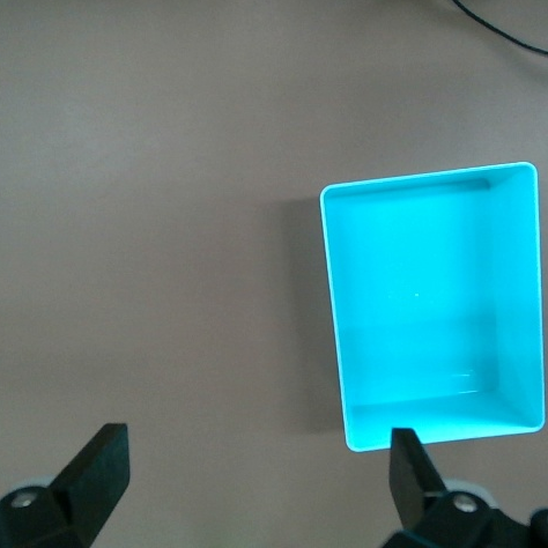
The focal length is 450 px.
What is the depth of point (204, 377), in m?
0.63
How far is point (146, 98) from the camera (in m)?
0.58
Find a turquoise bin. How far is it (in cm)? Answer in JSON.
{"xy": [432, 253], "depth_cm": 60.5}
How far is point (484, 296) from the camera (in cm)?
61.3
